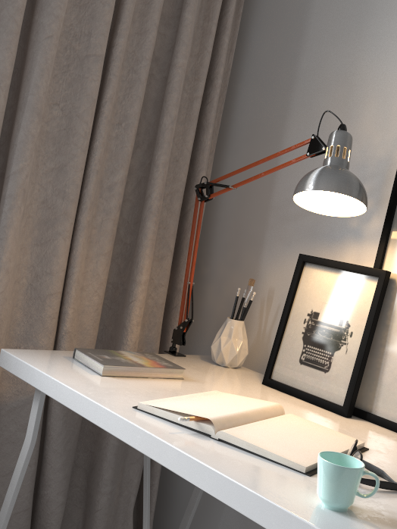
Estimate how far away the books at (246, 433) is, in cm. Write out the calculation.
Opposite edges: (141, 402), (315, 469)
Physical size: about 33.6 cm
Size in pixels = sqrt((315 - 141)^2 + (469 - 402)^2) = 186 px
Focal length: about 670 px
Depth = focal length * physical size / size in pixels = 670 * 33.6 / 186 = 121.0 cm
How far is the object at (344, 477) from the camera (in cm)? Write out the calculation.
Opposite edges: (317, 480), (379, 480)
Physical size: about 8.4 cm
Size in pixels = 379 - 317 = 62 px
Depth = focal length * physical size / size in pixels = 670 * 8.4 / 62 = 90.8 cm
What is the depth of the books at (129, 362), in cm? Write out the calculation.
Opposite edges: (76, 360), (183, 367)
Physical size: about 24.1 cm
Size in pixels = sqrt((183 - 76)^2 + (367 - 360)^2) = 107 px
Depth = focal length * physical size / size in pixels = 670 * 24.1 / 107 = 150.9 cm
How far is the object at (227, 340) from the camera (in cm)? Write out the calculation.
Opposite edges: (229, 318), (229, 367)
Physical size: about 13.3 cm
Size in pixels = 367 - 318 = 49 px
Depth = focal length * physical size / size in pixels = 670 * 13.3 / 49 = 181.9 cm
